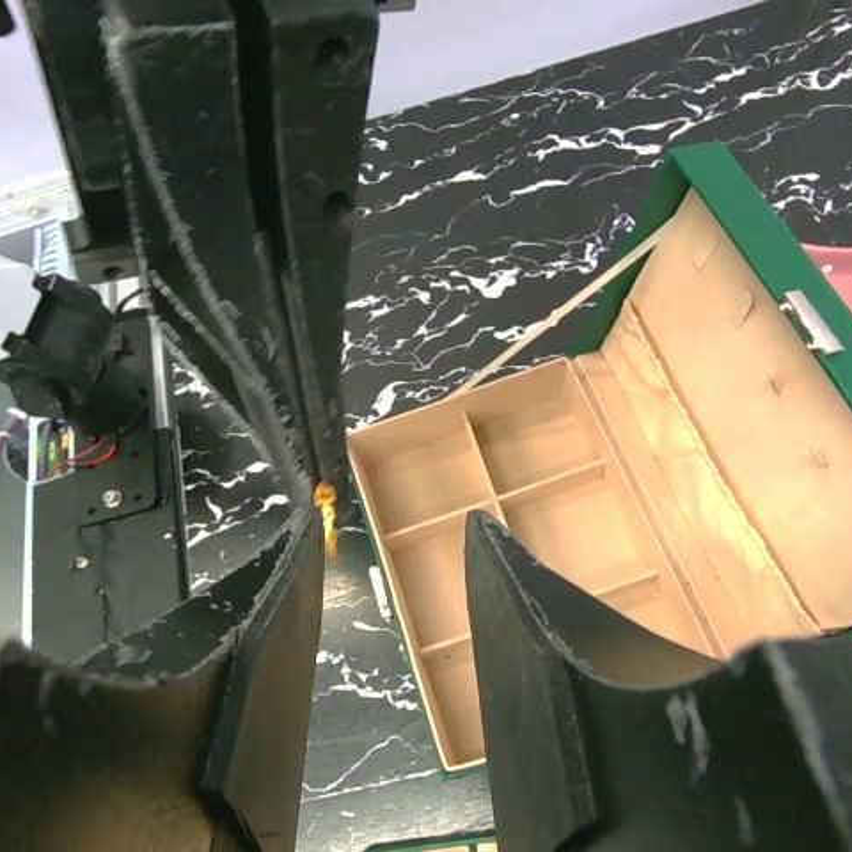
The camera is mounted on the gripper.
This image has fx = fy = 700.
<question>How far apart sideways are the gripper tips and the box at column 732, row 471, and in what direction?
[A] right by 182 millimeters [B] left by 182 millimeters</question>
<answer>A</answer>
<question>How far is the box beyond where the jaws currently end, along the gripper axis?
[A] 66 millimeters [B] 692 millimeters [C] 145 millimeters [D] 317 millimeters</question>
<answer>C</answer>
